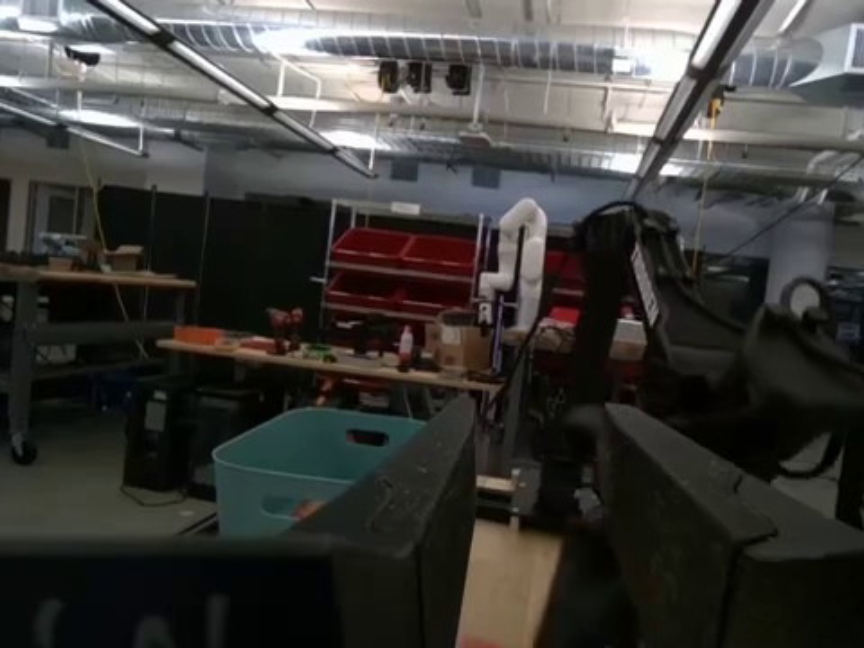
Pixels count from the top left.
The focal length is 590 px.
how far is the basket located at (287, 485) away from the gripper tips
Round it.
45 centimeters
